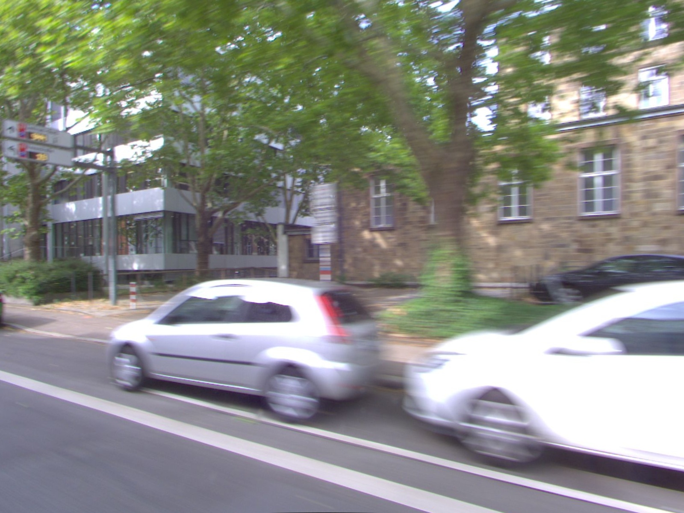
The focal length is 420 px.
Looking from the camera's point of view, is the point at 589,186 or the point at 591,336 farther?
the point at 589,186

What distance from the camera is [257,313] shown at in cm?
482

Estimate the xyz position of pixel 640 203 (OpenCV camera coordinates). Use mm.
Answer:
(13006, -2216, 19053)

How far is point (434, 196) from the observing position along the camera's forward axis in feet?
28.9

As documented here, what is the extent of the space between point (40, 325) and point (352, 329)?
11.1 m

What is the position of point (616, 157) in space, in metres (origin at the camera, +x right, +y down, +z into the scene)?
(12.34, -4.26, 19.64)

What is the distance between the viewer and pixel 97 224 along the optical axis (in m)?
42.3

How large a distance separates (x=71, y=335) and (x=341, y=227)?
1786cm

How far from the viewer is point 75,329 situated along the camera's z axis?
10766 millimetres

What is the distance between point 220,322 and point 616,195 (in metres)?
20.6

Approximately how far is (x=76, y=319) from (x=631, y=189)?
2236 cm

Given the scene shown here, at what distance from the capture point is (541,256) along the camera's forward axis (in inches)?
822

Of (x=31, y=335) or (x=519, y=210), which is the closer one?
(x=31, y=335)

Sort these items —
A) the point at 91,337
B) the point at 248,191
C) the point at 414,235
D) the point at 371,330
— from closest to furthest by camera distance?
1. the point at 371,330
2. the point at 91,337
3. the point at 414,235
4. the point at 248,191

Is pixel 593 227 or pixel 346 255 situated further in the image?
pixel 346 255

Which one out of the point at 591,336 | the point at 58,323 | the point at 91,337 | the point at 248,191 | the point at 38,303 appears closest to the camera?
the point at 591,336

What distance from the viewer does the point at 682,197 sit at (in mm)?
18517

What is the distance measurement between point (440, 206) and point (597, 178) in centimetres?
1515

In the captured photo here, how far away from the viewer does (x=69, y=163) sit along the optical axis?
42.6 ft

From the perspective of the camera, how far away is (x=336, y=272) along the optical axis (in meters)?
26.5

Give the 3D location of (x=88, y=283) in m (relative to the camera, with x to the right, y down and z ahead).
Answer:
(-10.34, 1.04, 16.61)

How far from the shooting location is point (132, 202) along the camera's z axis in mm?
32586

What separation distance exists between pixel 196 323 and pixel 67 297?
14.3 meters
